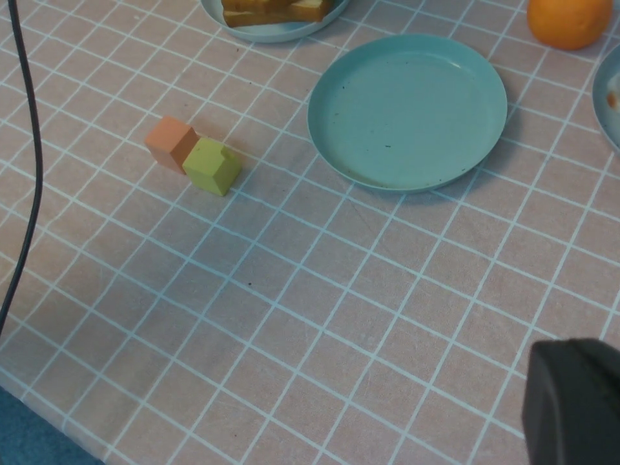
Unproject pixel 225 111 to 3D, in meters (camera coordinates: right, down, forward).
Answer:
(-0.089, -0.127, 0.621)

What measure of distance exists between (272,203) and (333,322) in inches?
5.33

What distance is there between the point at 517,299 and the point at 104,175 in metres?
0.416

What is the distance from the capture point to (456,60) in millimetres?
593

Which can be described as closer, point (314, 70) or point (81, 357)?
point (81, 357)

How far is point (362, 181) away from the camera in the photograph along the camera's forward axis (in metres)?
0.541

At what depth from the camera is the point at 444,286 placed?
483mm

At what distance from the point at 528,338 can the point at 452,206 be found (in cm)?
13.4

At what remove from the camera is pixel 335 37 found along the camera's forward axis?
2.126ft

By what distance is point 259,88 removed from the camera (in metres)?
0.630

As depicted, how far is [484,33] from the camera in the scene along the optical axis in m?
0.614

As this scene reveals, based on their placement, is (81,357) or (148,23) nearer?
(81,357)

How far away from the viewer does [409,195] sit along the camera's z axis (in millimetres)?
532

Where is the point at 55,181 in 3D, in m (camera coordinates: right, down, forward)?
(-0.259, -0.052, 0.612)

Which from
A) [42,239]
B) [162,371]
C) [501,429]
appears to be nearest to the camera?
[501,429]

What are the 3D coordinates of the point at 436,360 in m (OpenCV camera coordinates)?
(0.099, 0.100, 0.454)

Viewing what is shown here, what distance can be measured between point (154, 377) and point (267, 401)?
99mm

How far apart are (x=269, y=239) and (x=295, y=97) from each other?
0.553ft

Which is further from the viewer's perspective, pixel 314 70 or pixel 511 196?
pixel 314 70

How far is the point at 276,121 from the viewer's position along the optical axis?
603 millimetres

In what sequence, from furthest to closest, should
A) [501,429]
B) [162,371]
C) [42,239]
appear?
[42,239]
[162,371]
[501,429]

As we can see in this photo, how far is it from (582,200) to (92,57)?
553 mm

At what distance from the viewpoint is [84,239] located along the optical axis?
0.570m
